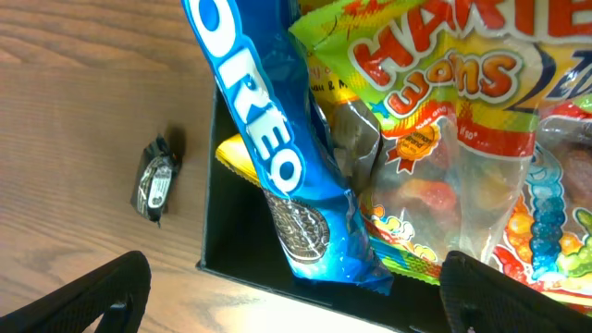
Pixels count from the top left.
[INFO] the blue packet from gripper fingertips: 8.2 centimeters
